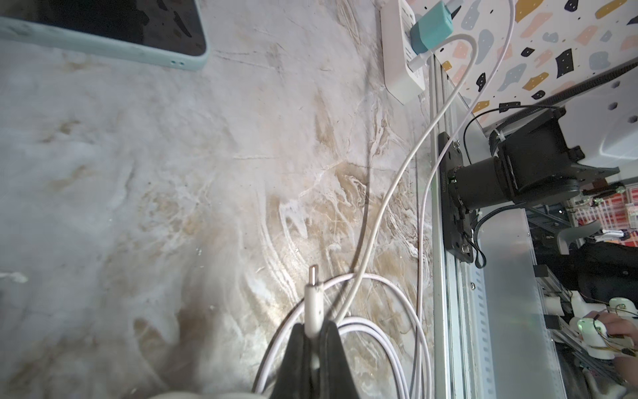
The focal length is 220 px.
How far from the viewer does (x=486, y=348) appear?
308 mm

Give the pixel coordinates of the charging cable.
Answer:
[312, 303]

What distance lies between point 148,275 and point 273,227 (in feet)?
0.231

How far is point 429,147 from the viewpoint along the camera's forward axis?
350 millimetres

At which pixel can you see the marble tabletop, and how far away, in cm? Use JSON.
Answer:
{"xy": [173, 173], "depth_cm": 12.1}

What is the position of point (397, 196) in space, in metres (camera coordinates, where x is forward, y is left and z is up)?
(0.257, -0.095, 0.012)

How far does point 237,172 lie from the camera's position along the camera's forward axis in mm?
143

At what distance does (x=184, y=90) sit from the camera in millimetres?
135

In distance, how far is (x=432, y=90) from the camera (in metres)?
0.423

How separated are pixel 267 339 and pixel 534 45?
676 mm

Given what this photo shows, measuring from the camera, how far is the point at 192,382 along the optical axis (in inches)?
4.13

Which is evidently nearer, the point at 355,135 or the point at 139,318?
the point at 139,318

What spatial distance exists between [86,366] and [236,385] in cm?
6.3

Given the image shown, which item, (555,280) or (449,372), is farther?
(555,280)

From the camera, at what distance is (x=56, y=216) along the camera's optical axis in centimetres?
9.1

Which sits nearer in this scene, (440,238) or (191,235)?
(191,235)

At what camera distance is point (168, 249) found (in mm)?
111

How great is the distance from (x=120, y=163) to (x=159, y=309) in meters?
0.068

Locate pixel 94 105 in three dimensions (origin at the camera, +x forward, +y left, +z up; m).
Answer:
(0.107, 0.106, 0.046)
